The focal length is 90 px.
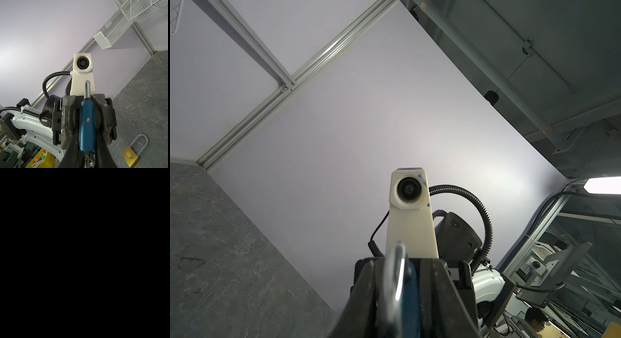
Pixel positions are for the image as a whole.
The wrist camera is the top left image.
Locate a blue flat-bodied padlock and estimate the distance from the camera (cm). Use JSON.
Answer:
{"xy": [87, 127], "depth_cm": 7.1}

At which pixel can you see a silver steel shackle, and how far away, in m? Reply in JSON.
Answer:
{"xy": [87, 88], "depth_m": 0.095}

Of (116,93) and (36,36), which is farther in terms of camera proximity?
(116,93)

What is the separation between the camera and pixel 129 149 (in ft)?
1.201

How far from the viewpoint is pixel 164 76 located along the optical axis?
1.557 ft

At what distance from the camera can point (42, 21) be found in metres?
0.588

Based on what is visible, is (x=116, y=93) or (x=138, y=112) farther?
(x=116, y=93)

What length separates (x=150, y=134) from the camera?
355 millimetres

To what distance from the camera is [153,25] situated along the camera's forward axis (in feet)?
1.871

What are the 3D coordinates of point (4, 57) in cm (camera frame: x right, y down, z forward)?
(-49.5, -15.4, 59.6)

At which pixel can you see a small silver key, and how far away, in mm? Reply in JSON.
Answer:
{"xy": [86, 159], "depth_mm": 64}

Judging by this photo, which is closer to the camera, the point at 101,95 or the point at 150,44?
the point at 101,95

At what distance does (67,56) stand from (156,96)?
54.9 centimetres

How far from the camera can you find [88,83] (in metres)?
0.099

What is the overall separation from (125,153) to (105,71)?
1.547 ft

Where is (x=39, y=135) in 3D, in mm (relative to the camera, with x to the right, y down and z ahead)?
(-157, 171, 344)

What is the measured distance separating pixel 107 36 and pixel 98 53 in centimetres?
17.7

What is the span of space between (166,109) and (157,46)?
1.598 feet

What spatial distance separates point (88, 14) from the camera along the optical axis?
0.618 meters

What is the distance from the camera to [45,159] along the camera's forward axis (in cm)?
67.6
